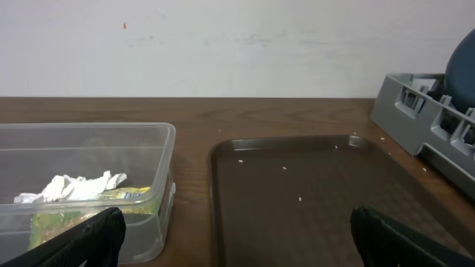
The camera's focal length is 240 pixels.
Q1. Is the white tissue at (67, 188) within a radius of 600 mm around the gripper fingertips?
(A) No
(B) Yes
A1. B

Q2. how far forward along the approach axis is the black tray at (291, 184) relative to the finger tips
(A) 392 mm
(B) 217 mm
A2. B

Q3. Determine if the black tray is positioned left of the end effector.
(A) Yes
(B) No
A3. B

